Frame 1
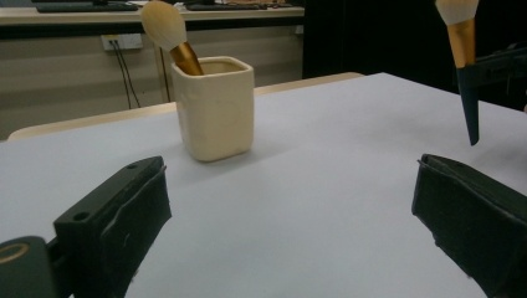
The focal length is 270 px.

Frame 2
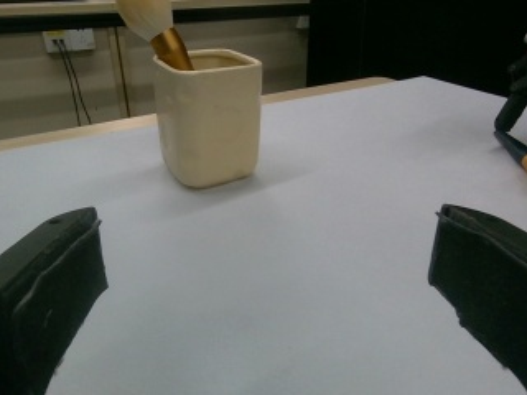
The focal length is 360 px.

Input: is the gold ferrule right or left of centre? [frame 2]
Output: left
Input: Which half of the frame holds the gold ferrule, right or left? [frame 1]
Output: right
